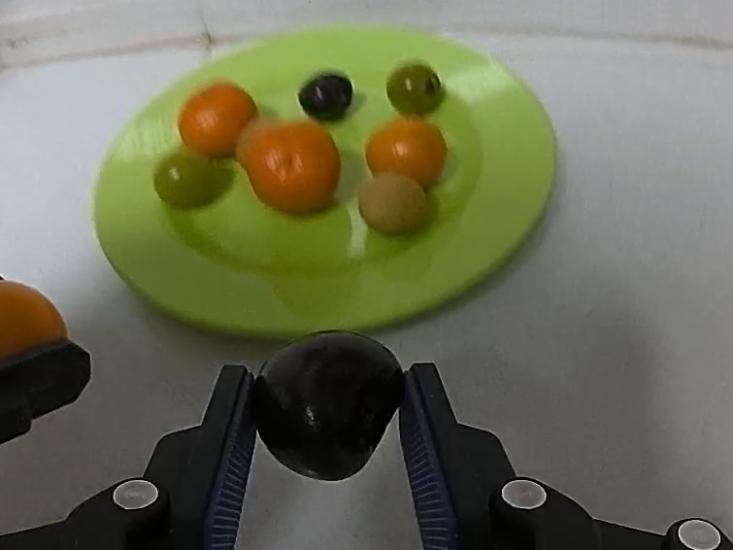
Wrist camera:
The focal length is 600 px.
- Suppose the dark plum gets towed away from the orange seen at column 8, row 324. Which side of the dark plum is at the back, left or right?
- left
- If a robot asked for the item further right, in the camera's view, chose wrongly, which did it take, the dark plum or the orange seen at column 8, row 324?
- the orange
- Which vertical edge of the picture, right or left, is furthest from the green plate seen at column 501, row 222?
- left
